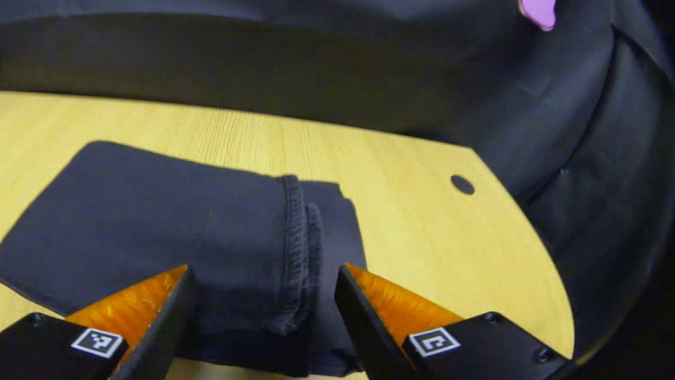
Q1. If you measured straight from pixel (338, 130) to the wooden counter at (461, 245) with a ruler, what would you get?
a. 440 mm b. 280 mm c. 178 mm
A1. b

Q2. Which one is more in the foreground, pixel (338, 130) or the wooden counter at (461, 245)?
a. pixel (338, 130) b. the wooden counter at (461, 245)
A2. b

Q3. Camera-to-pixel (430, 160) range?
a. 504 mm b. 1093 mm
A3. a

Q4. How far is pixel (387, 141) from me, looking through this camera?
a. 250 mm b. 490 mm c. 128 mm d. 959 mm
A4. b

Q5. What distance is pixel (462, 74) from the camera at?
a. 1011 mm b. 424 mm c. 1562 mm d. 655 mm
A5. b

